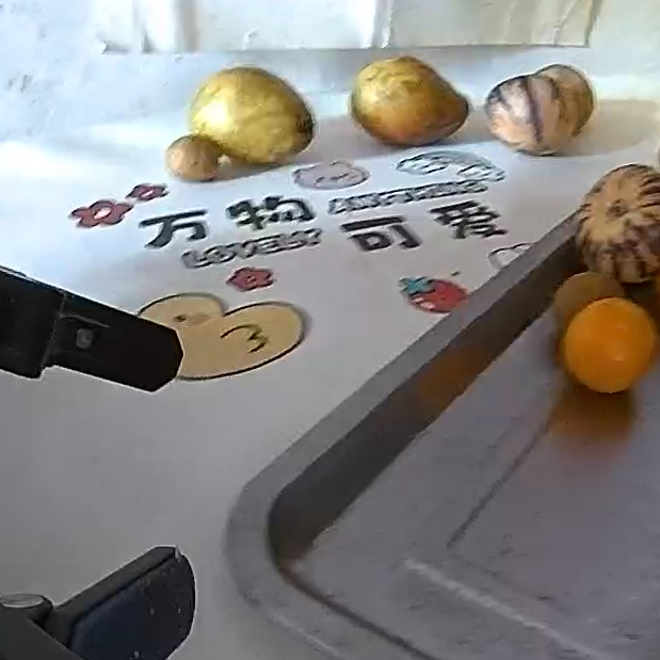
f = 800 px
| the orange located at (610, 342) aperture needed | 0.03 metres. |
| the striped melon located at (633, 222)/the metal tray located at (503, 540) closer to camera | The metal tray. |
